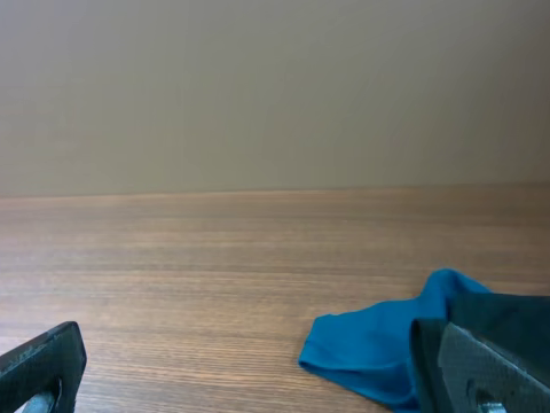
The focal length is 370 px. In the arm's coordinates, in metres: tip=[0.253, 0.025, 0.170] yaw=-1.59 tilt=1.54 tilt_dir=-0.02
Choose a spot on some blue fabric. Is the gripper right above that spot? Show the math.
Blue fabric: pixel (377, 337)
Spot straight below the gripper: below the picture
Offset right in the picture ≈ 0.078 m
Offset up in the picture ≈ 0.167 m
Picture right, in the arm's axes = (cos(yaw), sin(yaw)) = (cos(-1.59), sin(-1.59)) = (-0.019, -1.000)
Picture up, in the arm's axes = (-sin(yaw), cos(yaw)) = (1.000, -0.019)
Move = offset right × picture right + offset up × picture up = 0.078 × (-0.019, -1.000) + 0.167 × (1.000, -0.019) = (0.166, -0.081) m
Goal = tip + move = (0.253, 0.025) + (0.166, -0.081) = (0.419, -0.056) m
Length of the move = √(0.166² + (-0.081)²) = 0.185 m
Lined up (within 0.02 m)? 0.185 ≥ 0.02, so no
